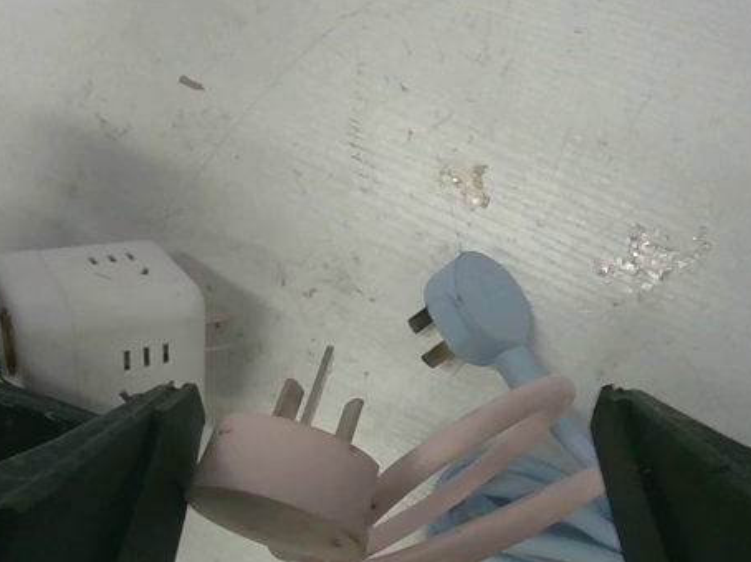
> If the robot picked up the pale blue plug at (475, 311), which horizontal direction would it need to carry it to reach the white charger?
Left
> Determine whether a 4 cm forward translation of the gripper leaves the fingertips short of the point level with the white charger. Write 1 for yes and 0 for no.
1
